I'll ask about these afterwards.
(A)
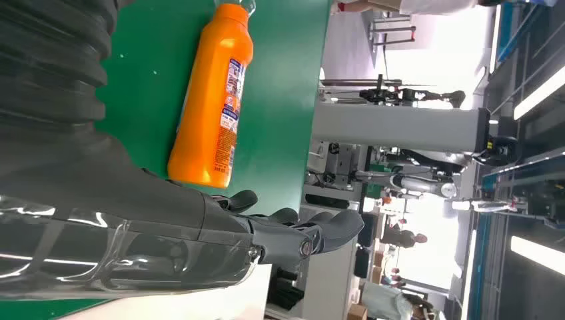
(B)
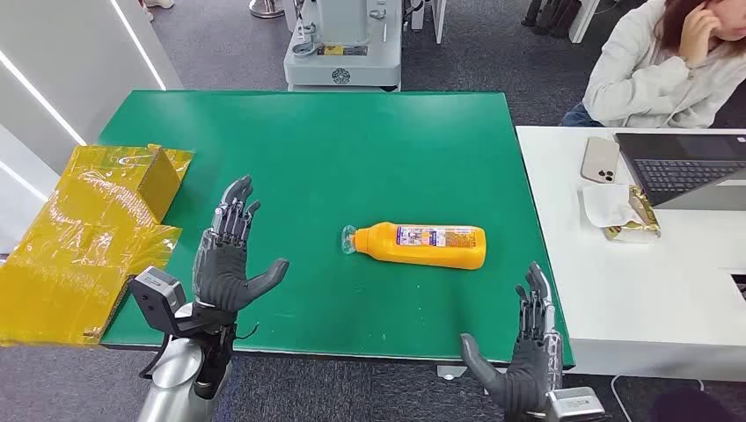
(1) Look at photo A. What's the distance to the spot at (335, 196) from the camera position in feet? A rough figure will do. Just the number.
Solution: 7
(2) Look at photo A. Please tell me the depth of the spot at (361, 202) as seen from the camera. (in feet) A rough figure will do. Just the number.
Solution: 7
